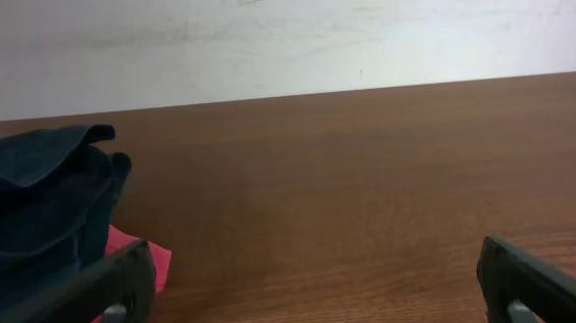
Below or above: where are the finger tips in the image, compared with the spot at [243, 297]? above
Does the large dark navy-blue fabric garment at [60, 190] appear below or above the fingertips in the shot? above
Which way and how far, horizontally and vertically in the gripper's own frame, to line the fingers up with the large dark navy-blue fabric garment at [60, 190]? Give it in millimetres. left by 176 millimetres; down by 60 millimetres
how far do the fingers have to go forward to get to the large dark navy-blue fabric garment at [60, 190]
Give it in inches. 4.6 inches
